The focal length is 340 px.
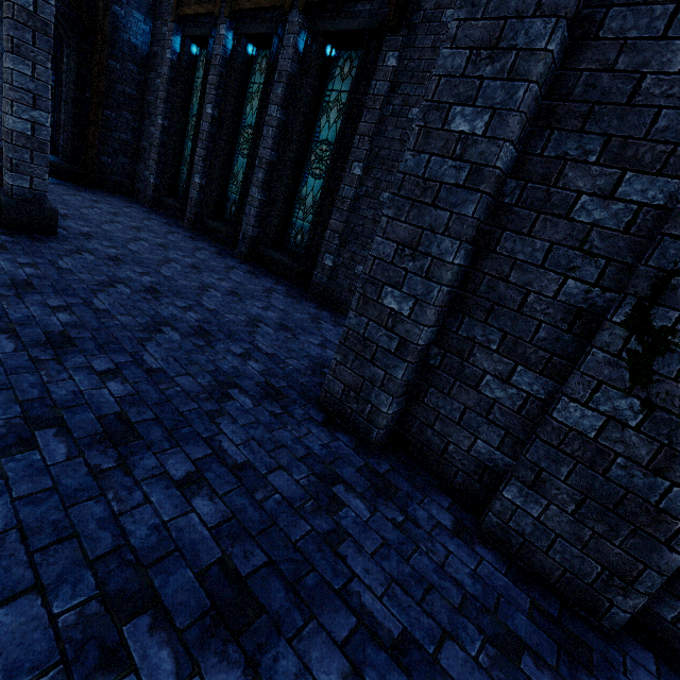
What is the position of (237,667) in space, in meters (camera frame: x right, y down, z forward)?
(-0.46, 1.48, 1.53)

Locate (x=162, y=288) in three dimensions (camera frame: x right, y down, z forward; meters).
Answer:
(-2.88, -0.83, 5.51)

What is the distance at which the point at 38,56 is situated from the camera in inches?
201

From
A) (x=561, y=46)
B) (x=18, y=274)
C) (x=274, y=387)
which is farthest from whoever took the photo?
(x=18, y=274)

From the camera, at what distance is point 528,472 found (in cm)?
253

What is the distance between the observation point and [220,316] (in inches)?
206

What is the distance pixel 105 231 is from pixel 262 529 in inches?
317

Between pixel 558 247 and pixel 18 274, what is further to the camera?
pixel 18 274

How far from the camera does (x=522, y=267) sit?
2.71 m

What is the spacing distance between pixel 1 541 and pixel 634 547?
3616mm

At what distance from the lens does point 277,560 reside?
204 centimetres

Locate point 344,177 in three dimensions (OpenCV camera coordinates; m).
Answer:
(0.10, -3.43, 7.20)

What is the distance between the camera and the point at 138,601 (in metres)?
1.64

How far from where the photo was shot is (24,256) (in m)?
4.90

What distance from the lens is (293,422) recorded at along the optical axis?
132 inches

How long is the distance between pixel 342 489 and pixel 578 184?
2.90 metres

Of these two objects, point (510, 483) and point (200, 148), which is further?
point (200, 148)

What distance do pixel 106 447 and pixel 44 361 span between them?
127cm

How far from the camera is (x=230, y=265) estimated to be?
333 inches

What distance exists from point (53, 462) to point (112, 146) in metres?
14.4

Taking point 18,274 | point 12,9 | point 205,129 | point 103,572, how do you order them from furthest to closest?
point 205,129, point 12,9, point 18,274, point 103,572

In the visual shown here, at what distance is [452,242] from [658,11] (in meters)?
1.80
